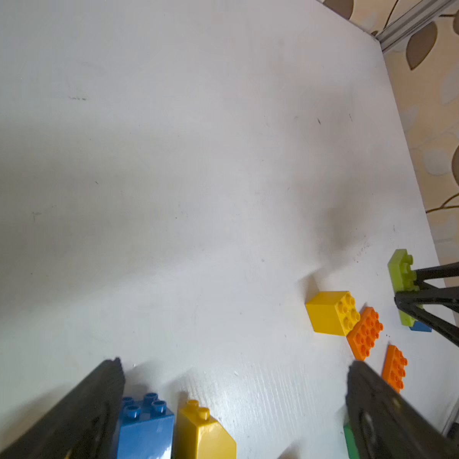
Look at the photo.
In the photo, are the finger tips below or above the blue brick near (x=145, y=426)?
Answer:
above
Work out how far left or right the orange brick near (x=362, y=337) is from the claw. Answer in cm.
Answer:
15.6 right
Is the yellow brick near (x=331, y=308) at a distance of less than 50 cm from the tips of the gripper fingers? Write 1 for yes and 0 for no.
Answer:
1
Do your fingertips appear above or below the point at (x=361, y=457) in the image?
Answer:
above
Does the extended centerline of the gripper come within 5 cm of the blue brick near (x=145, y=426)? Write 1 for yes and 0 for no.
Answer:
0
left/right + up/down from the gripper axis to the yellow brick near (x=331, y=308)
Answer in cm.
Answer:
9.9 right / 9.9 down
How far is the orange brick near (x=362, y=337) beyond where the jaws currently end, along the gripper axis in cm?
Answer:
16.1
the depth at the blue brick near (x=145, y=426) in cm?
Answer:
14.4
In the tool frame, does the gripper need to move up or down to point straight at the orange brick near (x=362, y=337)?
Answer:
down
